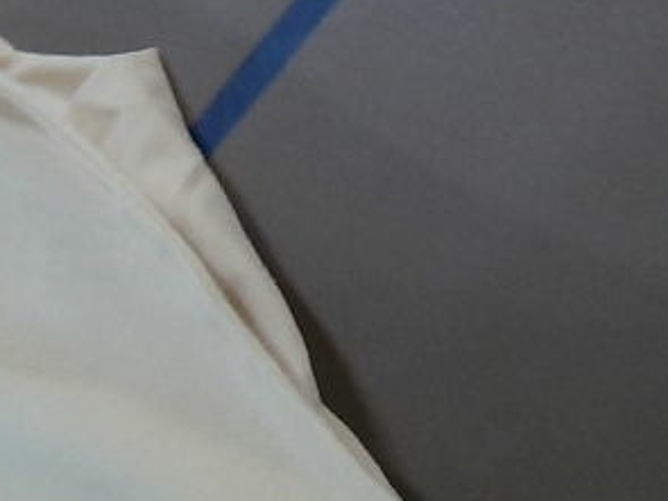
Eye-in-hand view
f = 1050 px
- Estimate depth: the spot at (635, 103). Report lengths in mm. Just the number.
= 228
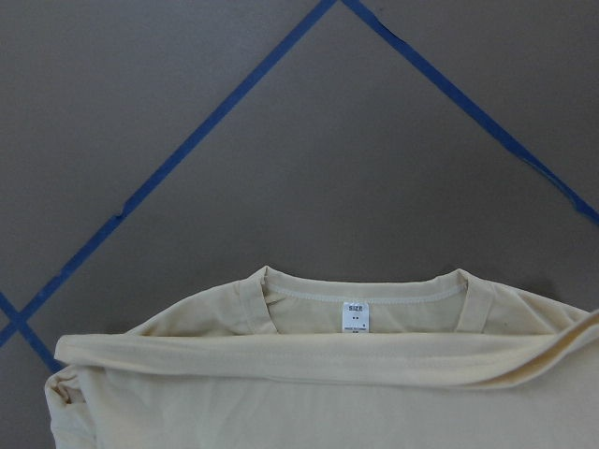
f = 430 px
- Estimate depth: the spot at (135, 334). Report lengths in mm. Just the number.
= 347
